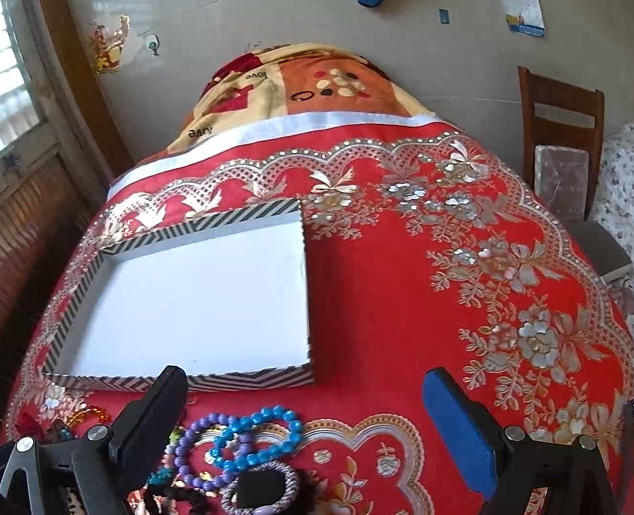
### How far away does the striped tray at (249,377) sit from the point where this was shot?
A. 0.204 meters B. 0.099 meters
A

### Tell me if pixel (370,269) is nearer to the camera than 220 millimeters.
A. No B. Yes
A

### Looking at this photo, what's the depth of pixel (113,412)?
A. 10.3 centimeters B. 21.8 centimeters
B

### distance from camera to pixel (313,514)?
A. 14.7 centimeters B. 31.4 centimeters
A

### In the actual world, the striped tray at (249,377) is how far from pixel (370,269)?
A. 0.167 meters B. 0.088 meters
A

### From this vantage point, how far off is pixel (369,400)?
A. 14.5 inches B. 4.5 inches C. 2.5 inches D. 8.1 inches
D

